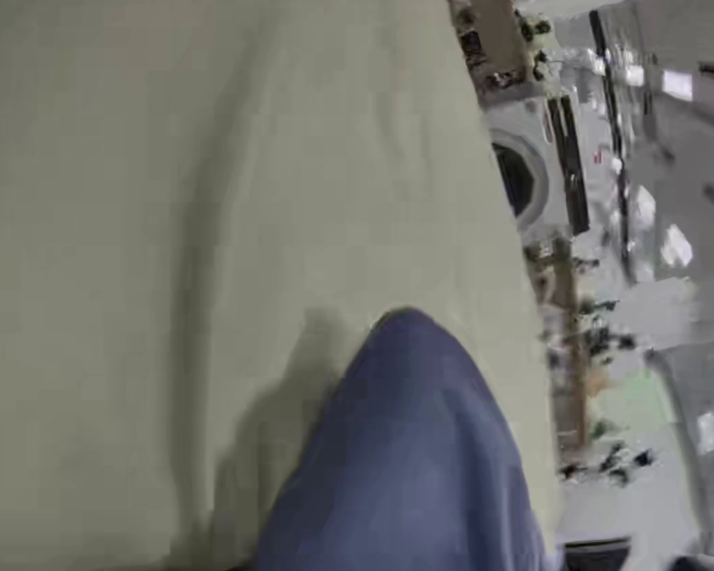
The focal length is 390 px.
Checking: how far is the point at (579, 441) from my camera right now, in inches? 81.3 in
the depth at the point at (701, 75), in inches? 227.4 in
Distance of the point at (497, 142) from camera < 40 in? No
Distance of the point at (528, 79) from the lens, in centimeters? 126.0 cm
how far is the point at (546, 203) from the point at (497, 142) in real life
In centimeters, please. 30.7 cm
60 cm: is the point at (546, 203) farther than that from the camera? Yes
